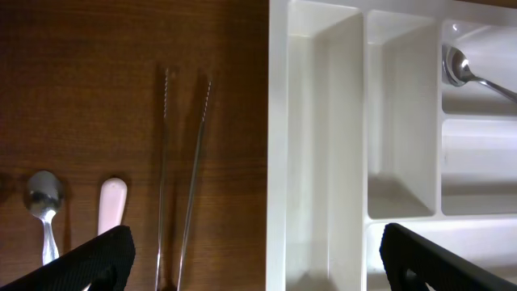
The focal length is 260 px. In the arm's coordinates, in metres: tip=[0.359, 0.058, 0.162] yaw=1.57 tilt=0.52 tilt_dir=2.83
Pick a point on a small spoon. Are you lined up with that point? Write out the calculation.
Small spoon: pixel (458, 75)
Going straight down, the gripper lands at: (228, 186)
Error right in the picture ≈ 0.256 m
Error up in the picture ≈ 0.125 m
Picture right, in the arm's axes = (cos(yaw), sin(yaw)) = (cos(1.57), sin(1.57)) = (0.001, 1.000)
Picture up, in the arm's axes = (-sin(yaw), cos(yaw)) = (-1.000, 0.001)
Move = error right × picture right + error up × picture up = 0.256 × (0.001, 1.000) + 0.125 × (-1.000, 0.001) = (-0.125, 0.256) m
New position = tip + move = (0.359, 0.058) + (-0.125, 0.256) = (0.234, 0.314) m
Length of the move = √((-0.125)² + 0.256²) = 0.285 m
Lined up (within 0.02 m)? 0.285 ≥ 0.02, so no
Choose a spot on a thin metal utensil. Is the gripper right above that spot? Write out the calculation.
Thin metal utensil: pixel (202, 124)
Going straight down, the gripper lands at: (228, 186)
Error right in the picture ≈ -0.027 m
Error up in the picture ≈ 0.062 m
Picture right, in the arm's axes = (cos(yaw), sin(yaw)) = (cos(1.57), sin(1.57)) = (0.001, 1.000)
Picture up, in the arm's axes = (-sin(yaw), cos(yaw)) = (-1.000, 0.001)
Move = error right × picture right + error up × picture up = -0.027 × (0.001, 1.000) + 0.062 × (-1.000, 0.001) = (-0.062, -0.027) m
New position = tip + move = (0.359, 0.058) + (-0.062, -0.027) = (0.297, 0.031) m
Length of the move = √((-0.062)² + (-0.027)²) = 0.068 m
Lined up (within 0.02 m)? 0.068 ≥ 0.02, so no
